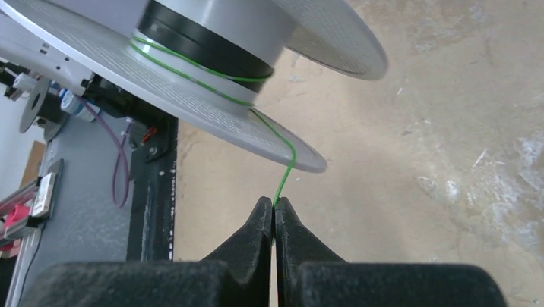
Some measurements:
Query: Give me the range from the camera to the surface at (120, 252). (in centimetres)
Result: 56.6 centimetres
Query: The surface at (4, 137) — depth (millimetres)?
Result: 2473 millimetres
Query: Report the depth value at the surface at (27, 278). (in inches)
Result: 29.2 inches
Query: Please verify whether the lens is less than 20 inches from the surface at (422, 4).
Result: yes
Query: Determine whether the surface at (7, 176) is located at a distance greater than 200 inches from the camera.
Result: no
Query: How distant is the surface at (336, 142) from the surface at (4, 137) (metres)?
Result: 2.939 metres
